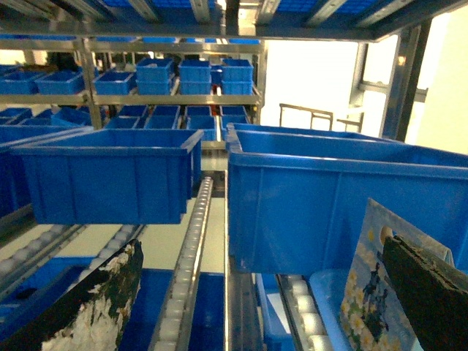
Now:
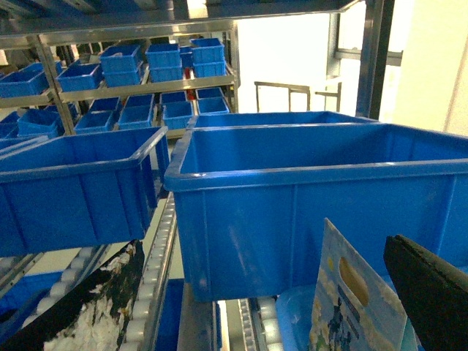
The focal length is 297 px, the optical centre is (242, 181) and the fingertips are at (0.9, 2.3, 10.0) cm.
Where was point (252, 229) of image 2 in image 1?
[297, 209]
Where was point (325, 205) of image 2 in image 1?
[362, 195]
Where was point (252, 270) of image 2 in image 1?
[292, 248]
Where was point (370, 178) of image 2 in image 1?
[405, 174]
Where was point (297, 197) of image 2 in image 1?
[340, 185]
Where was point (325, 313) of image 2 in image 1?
[360, 280]
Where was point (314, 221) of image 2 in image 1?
[352, 208]
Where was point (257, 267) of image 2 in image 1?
[296, 245]
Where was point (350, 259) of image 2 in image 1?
[393, 225]
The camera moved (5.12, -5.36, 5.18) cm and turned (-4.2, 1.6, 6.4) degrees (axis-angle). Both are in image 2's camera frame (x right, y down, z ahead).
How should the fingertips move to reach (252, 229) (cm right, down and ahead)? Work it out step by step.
Match in image 1: (297, 209)
Lens distortion: small
Without the rotation = (297, 209) rotated by (4.2, -1.6, -6.4) degrees = (290, 181)
Shift in y = 181 − 229 = -48 px
Pixels from centre = 181 − 181 = 0 px
Depth = (focal length × move down − pixels from centre × move ahead) / shift = (297 × (-5.36) − 0 × 5.18) / (-48) = (-1591.92 − 0) / (-48) = -1591.92 / (-48) = 33.2 cm
Right of the camera = (x − centre x) × depth / focal length = (252 − 242) × 33.2 / 297 = 1.1 cm
Down from the camera = (y − centre y) × depth / focal length = (229 − 181) × 33.2 / 297 = 5.4 cm
Offset = (right, down, depth) − fingertips = (1.1, 5.4, 33.2) − (0.9, 2.3, 10.0) = (0.2, 3.1, 23.2) cm
Would the fingertips close on that exact spot? no
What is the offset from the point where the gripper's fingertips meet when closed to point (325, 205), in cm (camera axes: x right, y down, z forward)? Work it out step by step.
Match in image 1: (362, 195)
Lens distortion: small
Without the rotation = (362, 195) rotated by (4.2, -1.6, -6.4) degrees = (352, 160)
Shift in y = 160 − 205 = -45 px
Pixels from centre = 160 − 181 = -21 px
Depth = (focal length × move down − pixels from centre × move ahead) / shift = (297 × (-5.36) − (-21) × 5.18) / (-45) = (-1591.92 − (-108.78)) / (-45) = -1483.14 / (-45) = 33.0 cm
Right of the camera = (x − centre x) × depth / focal length = (325 − 242) × 33.0 / 297 = 9.2 cm
Down from the camera = (y − centre y) × depth / focal length = (205 − 181) × 33.0 / 297 = 2.7 cm
Offset = (right, down, depth) − fingertips = (9.2, 2.7, 33.0) − (0.9, 2.3, 10.0) = (8.3, 0.4, 23.0) cm
Would the fingertips close on that exact spot? no
